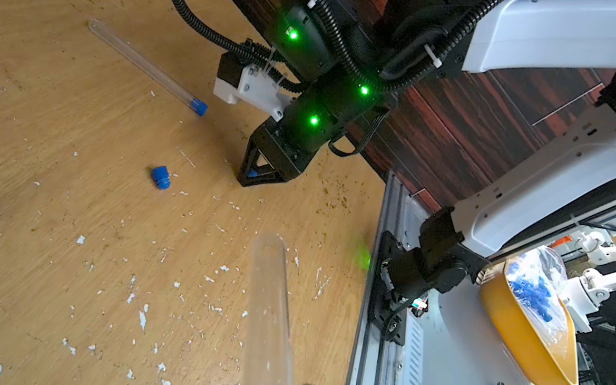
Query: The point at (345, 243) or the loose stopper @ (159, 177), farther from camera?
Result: The point at (345, 243).
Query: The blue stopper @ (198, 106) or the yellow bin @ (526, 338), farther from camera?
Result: The yellow bin.
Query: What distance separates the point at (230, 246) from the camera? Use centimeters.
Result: 39.5 centimeters.
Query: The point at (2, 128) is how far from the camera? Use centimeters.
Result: 26.9 centimeters.
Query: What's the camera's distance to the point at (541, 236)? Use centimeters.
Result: 48.6 centimeters.
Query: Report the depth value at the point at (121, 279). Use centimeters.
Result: 28.6 centimeters.
